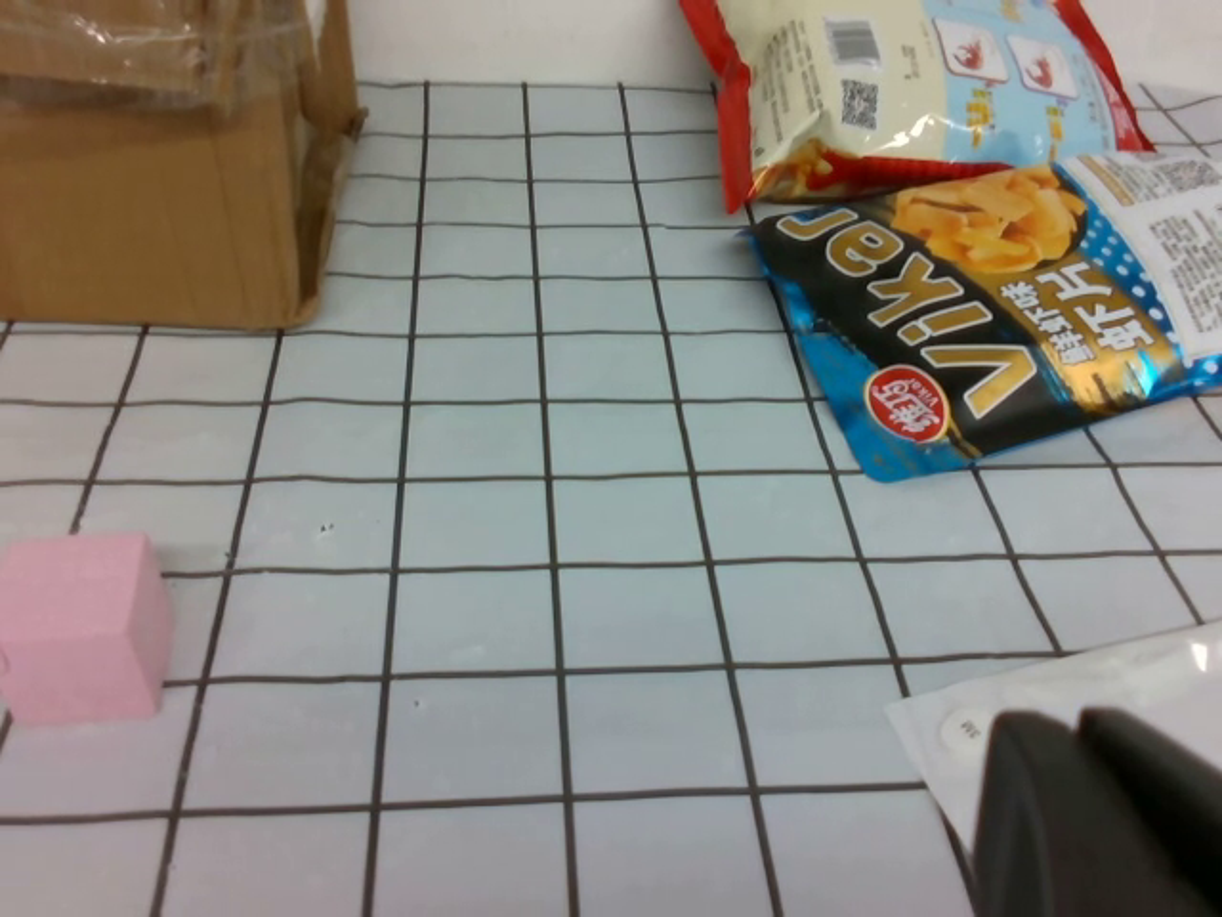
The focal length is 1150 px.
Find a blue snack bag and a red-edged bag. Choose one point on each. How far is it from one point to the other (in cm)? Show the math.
Blue snack bag: at (982, 316), depth ~ 43.2 cm
Red-edged bag: at (850, 96), depth ~ 48.5 cm
Offset across the image ~ 10.6 cm
Depth offset = 48.5 - 43.2 = 5.3 cm
Distance = sqrt(offset across the image**2 + depth offset**2) = sqrt(10.6**2 + 5.3**2) = 11.9 cm
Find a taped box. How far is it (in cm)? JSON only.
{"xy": [180, 134], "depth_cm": 36.9}
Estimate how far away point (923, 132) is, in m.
0.494
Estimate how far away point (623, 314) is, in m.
0.466
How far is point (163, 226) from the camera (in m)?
0.397
